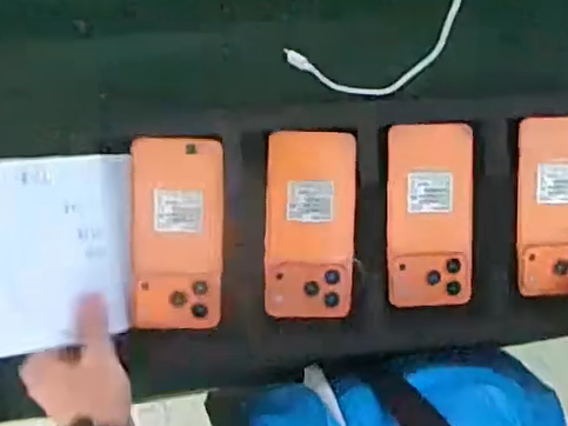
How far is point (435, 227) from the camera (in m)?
0.657
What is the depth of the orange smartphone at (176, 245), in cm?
63.2
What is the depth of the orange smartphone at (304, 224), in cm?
64.8
